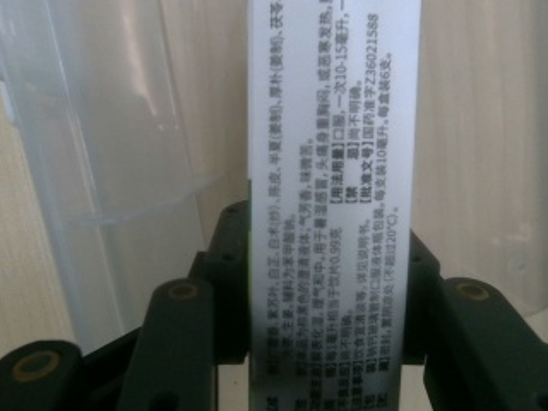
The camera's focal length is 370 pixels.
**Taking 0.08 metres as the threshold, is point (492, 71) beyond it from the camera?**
Yes.

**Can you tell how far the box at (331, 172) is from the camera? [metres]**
The box at (331, 172) sits about 0.06 metres away.

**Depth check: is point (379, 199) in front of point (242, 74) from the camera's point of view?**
Yes.

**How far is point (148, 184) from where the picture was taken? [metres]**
Approximately 0.17 metres.

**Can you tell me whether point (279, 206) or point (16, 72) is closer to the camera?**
Point (279, 206), it seems.

